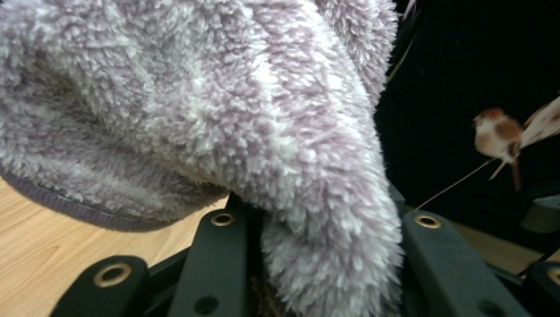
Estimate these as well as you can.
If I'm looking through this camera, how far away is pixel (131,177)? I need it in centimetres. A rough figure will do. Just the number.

8

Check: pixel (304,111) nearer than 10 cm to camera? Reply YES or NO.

YES

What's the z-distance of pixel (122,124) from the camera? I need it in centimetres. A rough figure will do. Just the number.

7

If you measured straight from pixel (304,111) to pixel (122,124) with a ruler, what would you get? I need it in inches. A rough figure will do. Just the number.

2

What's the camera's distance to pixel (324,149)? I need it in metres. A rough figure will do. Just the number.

0.06

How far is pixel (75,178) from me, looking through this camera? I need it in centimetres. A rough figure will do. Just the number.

8

